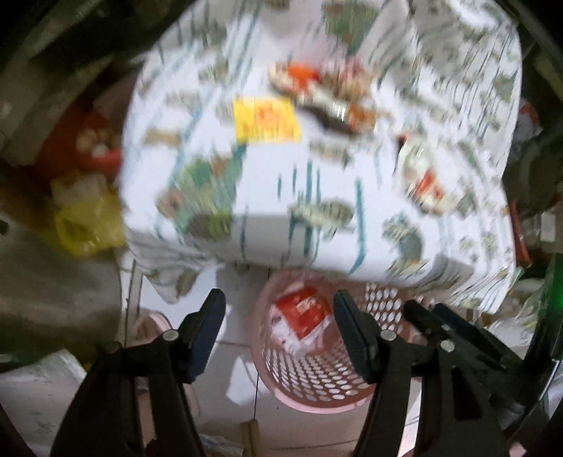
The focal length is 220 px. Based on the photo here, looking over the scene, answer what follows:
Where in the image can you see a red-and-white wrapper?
(302, 312)

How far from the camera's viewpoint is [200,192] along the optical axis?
0.501 ft

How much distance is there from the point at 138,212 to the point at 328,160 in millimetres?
165

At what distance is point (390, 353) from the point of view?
0.204 ft

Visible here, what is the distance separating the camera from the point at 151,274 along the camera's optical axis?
230 mm

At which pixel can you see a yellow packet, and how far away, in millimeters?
(266, 119), 183 millimeters

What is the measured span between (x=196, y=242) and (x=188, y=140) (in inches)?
3.69

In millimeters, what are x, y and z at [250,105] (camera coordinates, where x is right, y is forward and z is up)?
(-29, 187, 133)

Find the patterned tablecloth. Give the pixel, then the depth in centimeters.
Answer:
(334, 196), 16.8 centimeters

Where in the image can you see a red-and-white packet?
(426, 179)

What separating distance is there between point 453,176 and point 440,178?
3.9cm

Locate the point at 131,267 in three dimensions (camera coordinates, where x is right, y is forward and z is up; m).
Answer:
(-0.326, 0.391, -0.067)

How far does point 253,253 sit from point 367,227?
0.301 ft

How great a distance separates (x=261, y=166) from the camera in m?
0.17

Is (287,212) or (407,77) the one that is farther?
(407,77)

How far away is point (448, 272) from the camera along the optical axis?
0.562 feet

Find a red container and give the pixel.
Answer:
(94, 140)

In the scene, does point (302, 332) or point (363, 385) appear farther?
point (302, 332)

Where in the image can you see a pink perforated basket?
(310, 404)

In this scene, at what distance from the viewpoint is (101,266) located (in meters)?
0.32

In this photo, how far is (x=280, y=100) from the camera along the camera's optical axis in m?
0.20

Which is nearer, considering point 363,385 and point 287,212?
point 287,212

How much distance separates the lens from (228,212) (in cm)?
15.1
